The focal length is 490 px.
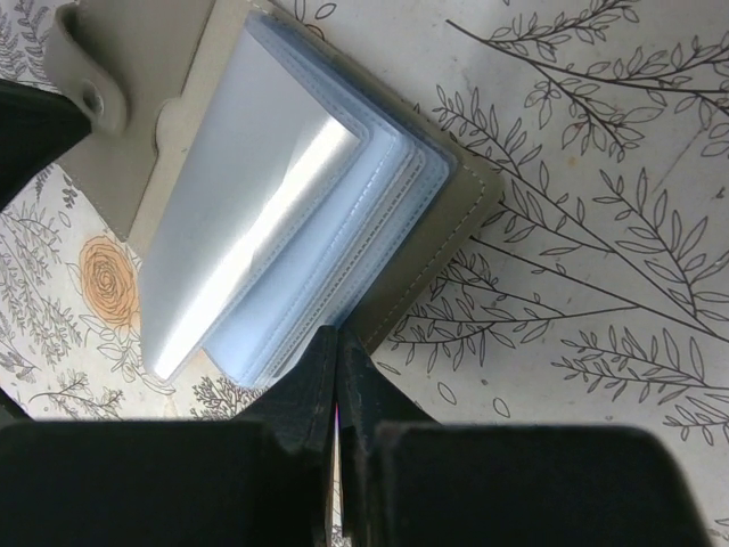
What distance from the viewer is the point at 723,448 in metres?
0.115

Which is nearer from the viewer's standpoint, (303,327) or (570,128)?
(570,128)

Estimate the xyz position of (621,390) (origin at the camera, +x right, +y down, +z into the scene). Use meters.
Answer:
(0.062, 0.028, 0.122)

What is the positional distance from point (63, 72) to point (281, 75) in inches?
4.18

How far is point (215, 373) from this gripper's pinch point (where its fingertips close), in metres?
0.064

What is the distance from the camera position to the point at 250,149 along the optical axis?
0.130 metres

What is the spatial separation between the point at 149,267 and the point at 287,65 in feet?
0.270

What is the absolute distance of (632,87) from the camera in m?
0.108

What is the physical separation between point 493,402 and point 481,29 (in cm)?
9.6

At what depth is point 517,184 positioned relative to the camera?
123mm

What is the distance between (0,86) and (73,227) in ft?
0.228

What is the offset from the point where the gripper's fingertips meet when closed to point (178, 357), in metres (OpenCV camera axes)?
(-0.050, 0.006, 0.002)

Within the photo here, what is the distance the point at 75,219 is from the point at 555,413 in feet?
0.655

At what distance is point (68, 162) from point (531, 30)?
7.18 inches

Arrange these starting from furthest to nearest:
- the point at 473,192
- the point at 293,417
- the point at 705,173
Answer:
the point at 473,192 > the point at 705,173 > the point at 293,417

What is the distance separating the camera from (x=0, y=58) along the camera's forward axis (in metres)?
0.207

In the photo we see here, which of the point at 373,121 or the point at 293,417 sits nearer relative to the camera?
the point at 293,417

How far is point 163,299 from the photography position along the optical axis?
0.501 ft

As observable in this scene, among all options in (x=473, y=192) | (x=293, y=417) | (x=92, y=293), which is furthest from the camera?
(x=92, y=293)

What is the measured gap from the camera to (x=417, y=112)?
5.13 inches

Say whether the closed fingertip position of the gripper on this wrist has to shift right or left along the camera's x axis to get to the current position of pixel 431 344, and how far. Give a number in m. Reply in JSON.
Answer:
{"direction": "right", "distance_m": 0.027}

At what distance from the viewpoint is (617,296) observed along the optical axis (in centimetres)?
11.8

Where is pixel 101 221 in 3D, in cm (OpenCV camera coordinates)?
(-10.9, -2.2, 19.9)

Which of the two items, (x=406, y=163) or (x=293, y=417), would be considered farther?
(x=406, y=163)

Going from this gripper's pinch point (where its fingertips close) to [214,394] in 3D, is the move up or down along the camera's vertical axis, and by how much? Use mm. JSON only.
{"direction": "down", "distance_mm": 27}

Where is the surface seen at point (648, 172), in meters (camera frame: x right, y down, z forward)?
(0.062, -0.022, 0.110)

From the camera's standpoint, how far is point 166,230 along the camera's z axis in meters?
0.156
